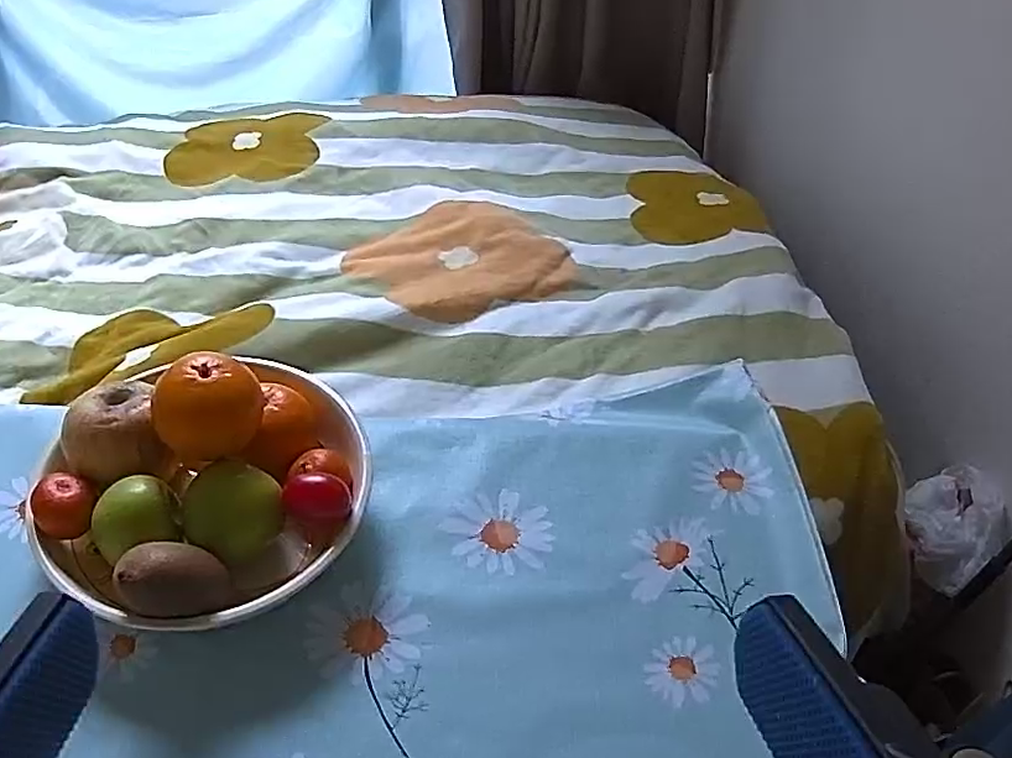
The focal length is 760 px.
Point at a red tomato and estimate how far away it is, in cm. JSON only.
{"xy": [61, 501], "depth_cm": 37.4}
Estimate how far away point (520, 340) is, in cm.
83.5
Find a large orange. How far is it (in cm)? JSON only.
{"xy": [205, 395], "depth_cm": 37.4}
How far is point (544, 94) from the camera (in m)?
1.49
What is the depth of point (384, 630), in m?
0.38
